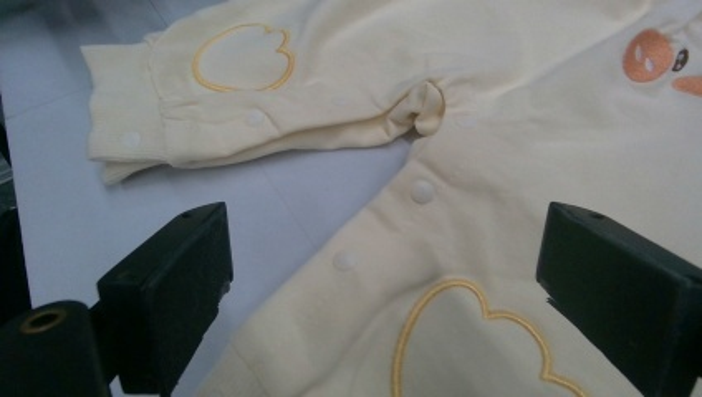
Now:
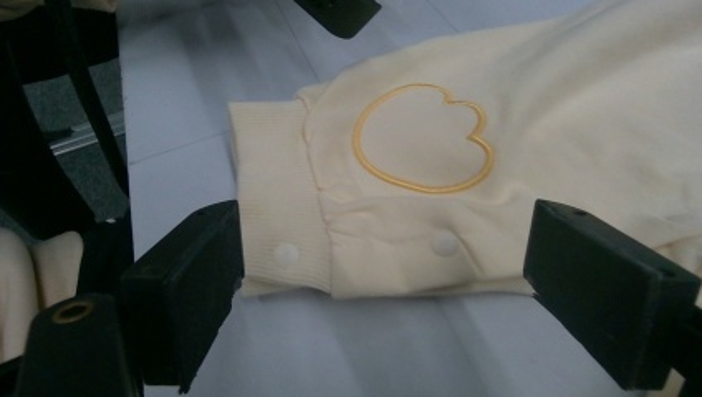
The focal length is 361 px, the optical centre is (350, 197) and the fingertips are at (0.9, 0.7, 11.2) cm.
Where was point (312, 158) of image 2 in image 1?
[154, 79]
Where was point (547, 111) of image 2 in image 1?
[337, 27]
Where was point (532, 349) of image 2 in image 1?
[326, 183]
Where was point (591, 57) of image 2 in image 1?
out of view
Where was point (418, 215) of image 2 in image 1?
[235, 103]
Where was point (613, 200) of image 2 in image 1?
[383, 78]
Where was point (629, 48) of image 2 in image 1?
out of view
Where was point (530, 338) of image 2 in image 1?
[325, 176]
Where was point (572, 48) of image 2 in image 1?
out of view
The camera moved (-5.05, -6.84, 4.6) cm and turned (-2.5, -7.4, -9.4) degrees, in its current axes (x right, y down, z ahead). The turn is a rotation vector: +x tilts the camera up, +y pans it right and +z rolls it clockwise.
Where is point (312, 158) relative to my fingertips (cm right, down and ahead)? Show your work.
Same point in image 1: (154, 79)
Lens distortion: small
Corrected for the turn = (154, 79) rotated by (2.5, 7.4, 9.4) degrees = (230, 43)
Parallax in y = 43 - 158 = -115 px
Pixels from centre = 43 - 197 = -154 px
Depth = (focal length * move down - pixels from centre * move ahead) / parallax = (361 * (-6.84) - (-154) * 4.6) / (-115) = (-2469.24 - (-708.4)) / (-115) = -1760.84 / (-115) = 15.3 cm
Right of the camera = (x - centre x) * depth / focal length = (312 - 350) * 15.3 / 361 = -1.6 cm
Down from the camera = (y - centre y) * depth / focal length = (158 - 197) * 15.3 / 361 = -1.7 cm
Offset = (right, down, depth) - fingertips = (-1.6, -1.7, 15.3) - (0.9, 0.7, 11.2) = (-2.5, -2.4, 4.1) cm
Between the fingers? no
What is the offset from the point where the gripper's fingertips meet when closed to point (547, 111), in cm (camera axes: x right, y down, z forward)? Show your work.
Same point in image 1: (337, 27)
Lens distortion: small
Corrected for the turn = (337, 27) rotated by (2.5, 7.4, 9.4) degrees = (414, 10)
Parallax in x = 414 - 547 = -133 px
Pixels from centre = 414 - 350 = 64 px
Depth = (focal length * move right - pixels from centre * move ahead) / parallax = (361 * (-5.05) - 64 * 4.6) / (-133) = (-1823.05 - 294.4) / (-133) = -2117.45 / (-133) = 15.9 cm
Right of the camera = (x - centre x) * depth / focal length = (547 - 350) * 15.9 / 361 = 8.7 cm
Down from the camera = (y - centre y) * depth / focal length = (111 - 197) * 15.9 / 361 = -3.8 cm
Offset = (right, down, depth) - fingertips = (8.7, -3.8, 15.9) - (0.9, 0.7, 11.2) = (7.8, -4.5, 4.7) cm
Between the fingers? no
